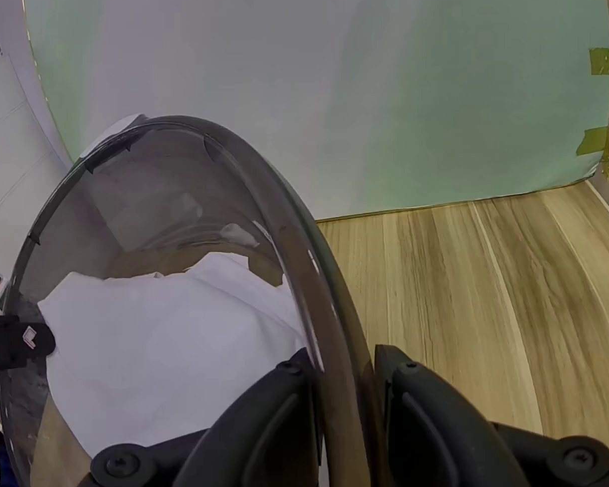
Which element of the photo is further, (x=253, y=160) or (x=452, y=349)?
(x=452, y=349)

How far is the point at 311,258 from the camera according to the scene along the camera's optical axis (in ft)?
0.323

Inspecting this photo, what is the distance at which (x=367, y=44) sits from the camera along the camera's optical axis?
33.1 centimetres

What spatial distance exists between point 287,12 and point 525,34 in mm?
358

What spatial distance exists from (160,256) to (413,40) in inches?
16.41

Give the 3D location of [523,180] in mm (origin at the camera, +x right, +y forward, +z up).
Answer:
(392, 401, 112)

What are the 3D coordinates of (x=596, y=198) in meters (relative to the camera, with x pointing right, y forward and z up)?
(0.554, 0.342, 0.078)

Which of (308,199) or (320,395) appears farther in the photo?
(308,199)

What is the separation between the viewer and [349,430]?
0.074 meters

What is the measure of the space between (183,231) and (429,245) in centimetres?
35.7

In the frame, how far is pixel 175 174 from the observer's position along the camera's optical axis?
0.633 feet

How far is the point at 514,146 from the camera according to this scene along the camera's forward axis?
1.215 ft

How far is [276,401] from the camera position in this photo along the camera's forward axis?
72 mm

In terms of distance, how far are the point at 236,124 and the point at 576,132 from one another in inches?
23.87

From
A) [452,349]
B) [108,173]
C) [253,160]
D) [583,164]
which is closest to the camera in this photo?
[253,160]

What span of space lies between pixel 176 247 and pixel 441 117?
403mm

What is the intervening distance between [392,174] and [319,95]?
178 mm

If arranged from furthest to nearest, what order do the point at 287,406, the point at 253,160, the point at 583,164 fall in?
1. the point at 583,164
2. the point at 253,160
3. the point at 287,406

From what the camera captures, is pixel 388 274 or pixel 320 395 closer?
pixel 320 395

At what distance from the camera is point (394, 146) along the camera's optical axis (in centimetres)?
42.3

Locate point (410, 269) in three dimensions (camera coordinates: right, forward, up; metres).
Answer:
(0.157, 0.405, -0.041)

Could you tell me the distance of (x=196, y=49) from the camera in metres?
0.370

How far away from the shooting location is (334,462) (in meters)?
0.071
